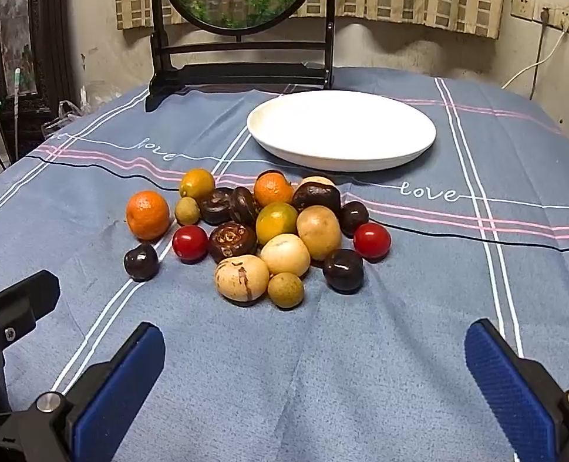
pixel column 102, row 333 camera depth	24.8cm.
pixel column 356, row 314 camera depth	25.3cm.
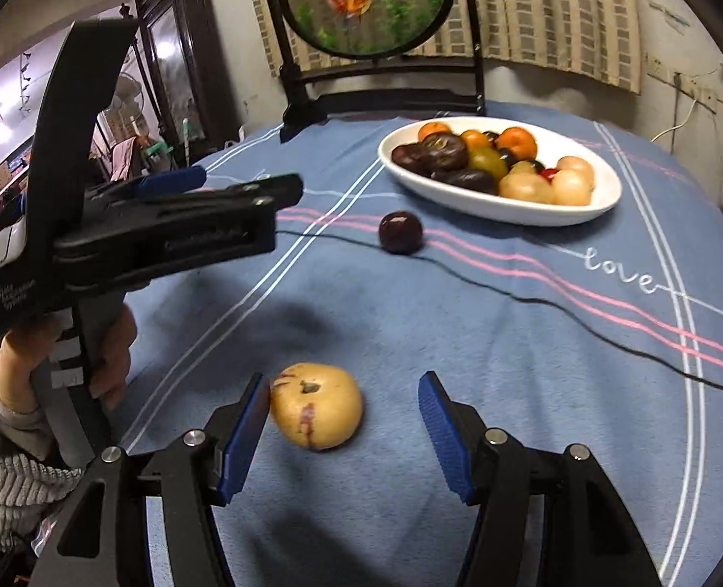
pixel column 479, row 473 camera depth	6.4cm.
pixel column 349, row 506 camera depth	10.2cm.
